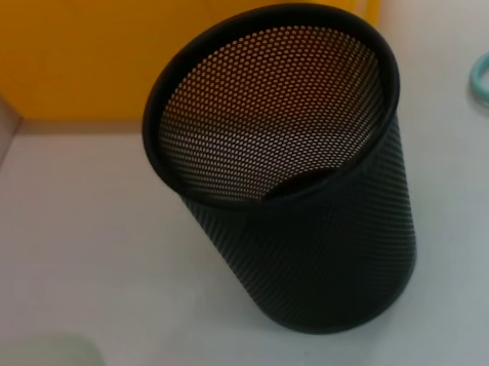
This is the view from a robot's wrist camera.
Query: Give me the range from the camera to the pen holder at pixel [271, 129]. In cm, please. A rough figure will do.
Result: Approximately 26 cm.
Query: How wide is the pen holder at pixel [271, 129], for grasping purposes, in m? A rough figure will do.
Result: Approximately 0.08 m.
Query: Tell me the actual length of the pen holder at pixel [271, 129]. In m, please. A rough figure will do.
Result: Approximately 0.12 m.
